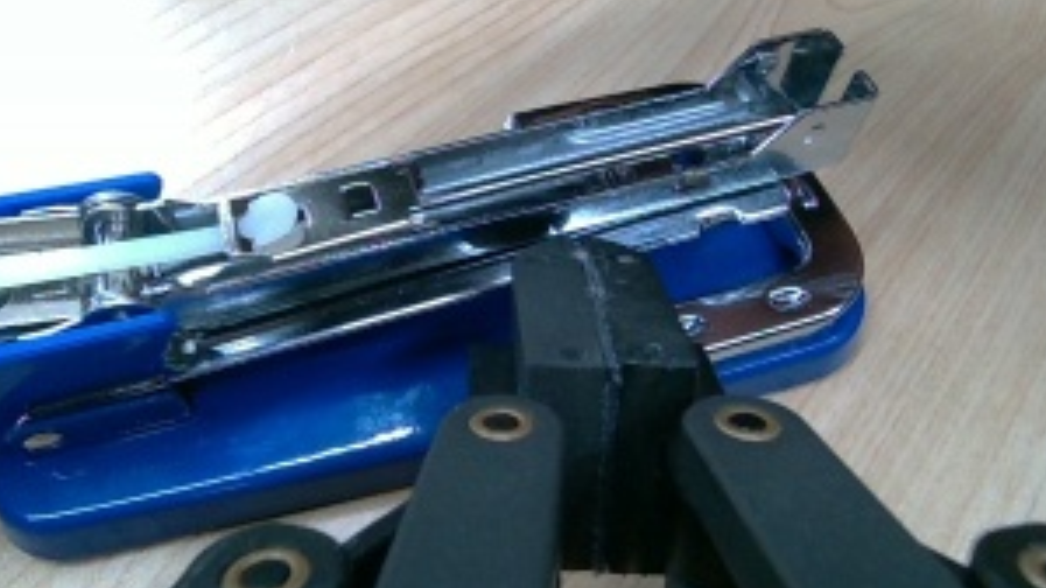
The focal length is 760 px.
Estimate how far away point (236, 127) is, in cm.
15.1
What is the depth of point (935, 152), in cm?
15.5
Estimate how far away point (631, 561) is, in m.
0.077
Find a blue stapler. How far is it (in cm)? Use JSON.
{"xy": [204, 355], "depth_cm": 9.6}
